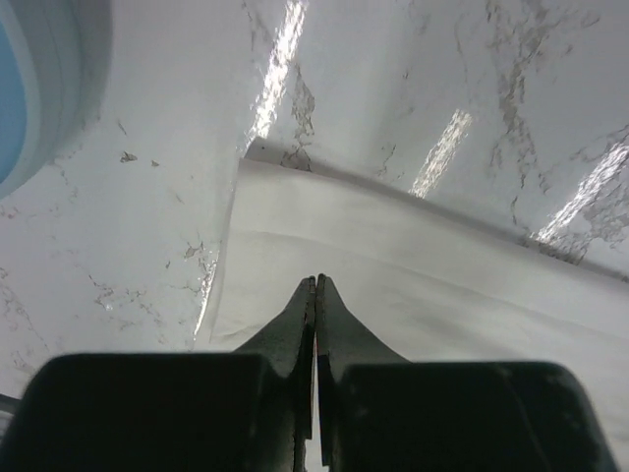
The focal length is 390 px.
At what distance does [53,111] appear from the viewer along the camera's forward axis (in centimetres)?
16.3

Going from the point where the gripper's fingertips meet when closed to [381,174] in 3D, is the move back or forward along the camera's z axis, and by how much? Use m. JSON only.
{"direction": "forward", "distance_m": 0.049}

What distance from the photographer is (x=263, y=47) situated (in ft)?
0.56

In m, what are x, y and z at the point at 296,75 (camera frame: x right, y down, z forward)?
(-0.011, -0.074, 0.175)

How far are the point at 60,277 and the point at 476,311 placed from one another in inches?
11.34

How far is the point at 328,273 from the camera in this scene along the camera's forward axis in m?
0.24

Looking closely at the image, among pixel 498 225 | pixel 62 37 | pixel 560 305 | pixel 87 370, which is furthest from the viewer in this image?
pixel 560 305

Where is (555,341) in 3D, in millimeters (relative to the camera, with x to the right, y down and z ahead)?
(155, 69, 252)

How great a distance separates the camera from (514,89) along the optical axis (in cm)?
16.8

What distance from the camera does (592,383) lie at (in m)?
0.27

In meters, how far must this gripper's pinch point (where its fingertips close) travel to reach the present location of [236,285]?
0.12

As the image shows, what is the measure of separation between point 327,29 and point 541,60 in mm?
91

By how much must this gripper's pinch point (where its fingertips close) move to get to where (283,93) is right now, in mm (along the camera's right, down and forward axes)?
(-16, -86, 32)

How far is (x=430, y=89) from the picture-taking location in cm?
17.2

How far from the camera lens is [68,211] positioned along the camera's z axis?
237 millimetres

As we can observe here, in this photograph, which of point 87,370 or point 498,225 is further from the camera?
point 498,225

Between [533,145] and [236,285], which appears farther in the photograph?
[236,285]

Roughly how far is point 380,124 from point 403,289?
0.350 feet

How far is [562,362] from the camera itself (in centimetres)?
26.2

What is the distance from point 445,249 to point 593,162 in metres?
0.08

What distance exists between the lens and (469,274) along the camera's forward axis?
0.750 feet

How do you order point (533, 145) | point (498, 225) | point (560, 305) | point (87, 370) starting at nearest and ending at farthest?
point (87, 370)
point (533, 145)
point (498, 225)
point (560, 305)

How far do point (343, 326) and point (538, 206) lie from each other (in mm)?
154

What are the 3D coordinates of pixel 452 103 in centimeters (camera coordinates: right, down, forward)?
(6.0, -6.1, 17.4)

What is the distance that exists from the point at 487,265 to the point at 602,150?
0.08 meters

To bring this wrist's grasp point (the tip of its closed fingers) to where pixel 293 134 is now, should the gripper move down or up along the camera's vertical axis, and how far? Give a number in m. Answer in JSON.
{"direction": "up", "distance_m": 0.070}
